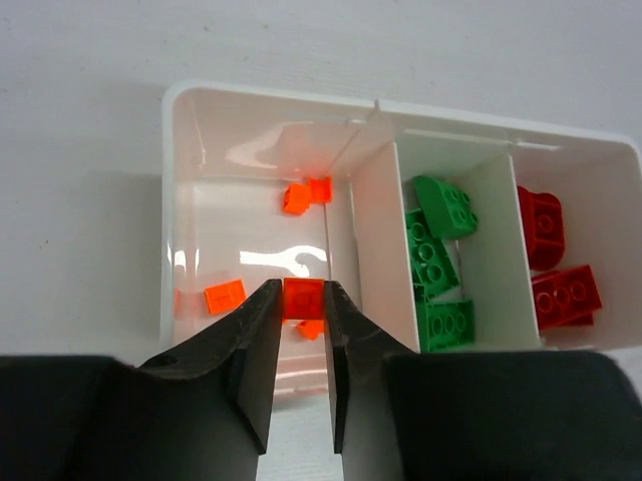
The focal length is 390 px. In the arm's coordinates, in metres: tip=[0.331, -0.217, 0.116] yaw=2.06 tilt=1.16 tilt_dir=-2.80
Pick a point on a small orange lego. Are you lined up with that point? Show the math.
Small orange lego: pixel (226, 296)
Going straight down, the gripper lands at: (308, 288)
Error right in the picture ≈ -0.022 m
Error up in the picture ≈ 0.008 m (measured parallel to the ground, though from here the point appears below the landing spot)
Picture right, in the arm's axes = (cos(yaw), sin(yaw)) = (cos(2.06), sin(2.06)) = (-0.470, 0.883)
Picture up, in the arm's axes = (-sin(yaw), cos(yaw)) = (-0.883, -0.470)
Move = error right × picture right + error up × picture up = -0.022 × (-0.470, 0.883) + 0.008 × (-0.883, -0.470) = (0.003, -0.023) m
Target = tip + move = (0.331, -0.217) + (0.003, -0.023) = (0.334, -0.240) m
Length of the move = √(0.003² + (-0.023)²) = 0.023 m
Lined up (within 0.02 m)? 0.023 ≥ 0.02, so no
